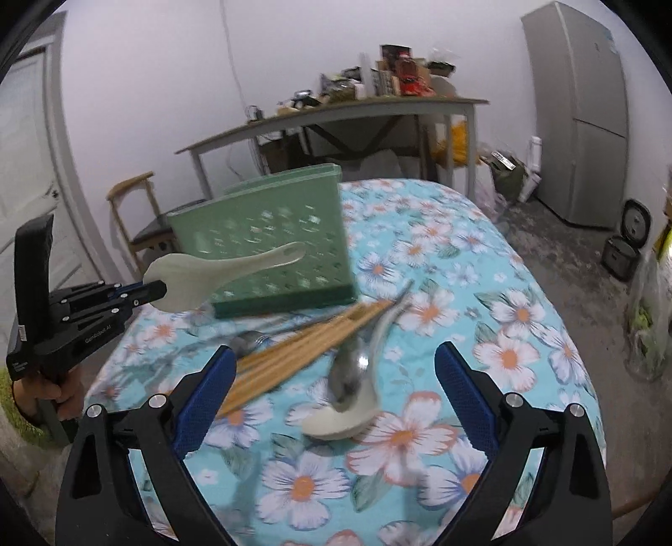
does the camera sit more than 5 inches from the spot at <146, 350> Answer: yes
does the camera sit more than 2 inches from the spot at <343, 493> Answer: yes
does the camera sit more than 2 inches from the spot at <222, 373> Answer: yes
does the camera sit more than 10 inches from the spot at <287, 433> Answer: no
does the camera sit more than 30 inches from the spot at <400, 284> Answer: no
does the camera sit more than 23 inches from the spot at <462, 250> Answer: no
